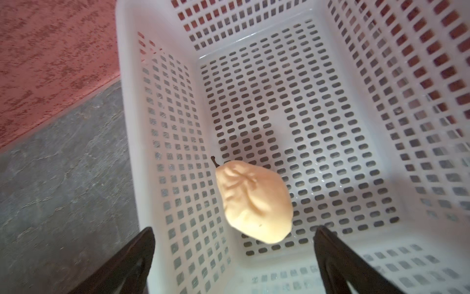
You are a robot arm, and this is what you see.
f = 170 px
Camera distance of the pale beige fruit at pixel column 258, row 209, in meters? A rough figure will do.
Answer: about 0.15 meters
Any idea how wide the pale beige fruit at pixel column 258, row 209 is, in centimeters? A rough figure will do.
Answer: about 6 centimeters
